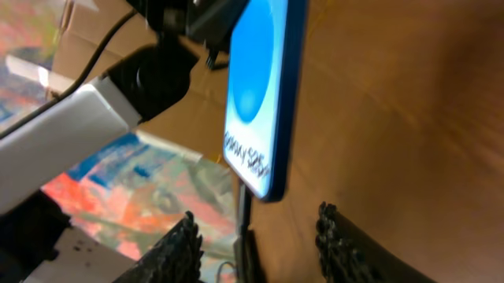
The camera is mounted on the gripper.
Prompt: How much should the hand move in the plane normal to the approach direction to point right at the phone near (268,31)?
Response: Move the gripper 0.7 cm to the right and 6.8 cm up.

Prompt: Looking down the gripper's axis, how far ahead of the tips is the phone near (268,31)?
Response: About 2.8 cm along the axis.

